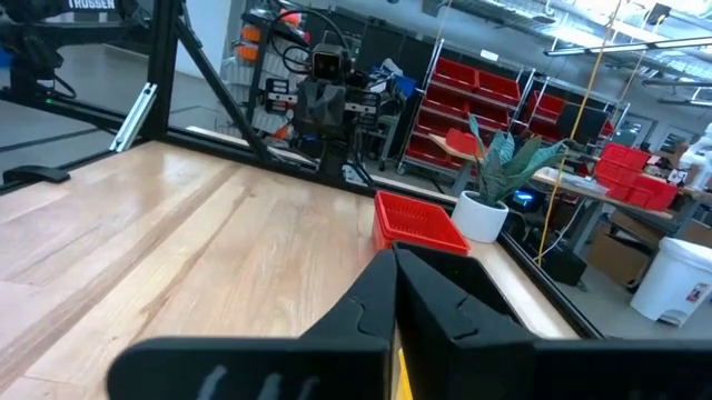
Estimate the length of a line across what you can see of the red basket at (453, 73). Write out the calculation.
Actual span ≈ 46.2 cm
Edge pixels: (435, 68), (476, 81)
Span in pixels = √((476 - 435)² + (81 - 68)²) = 43 px
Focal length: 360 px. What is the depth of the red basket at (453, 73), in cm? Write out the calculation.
Distance = focal length · actual span / span in pixels = 360 · 46.2 / 43 = 386.8 cm
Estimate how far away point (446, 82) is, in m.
3.838
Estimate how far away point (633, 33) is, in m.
4.018
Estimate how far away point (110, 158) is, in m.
0.569
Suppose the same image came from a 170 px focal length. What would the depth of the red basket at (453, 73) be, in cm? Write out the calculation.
Distance = focal length · actual span / span in pixels = 170 · 46.2 / 43 = 182.7 cm
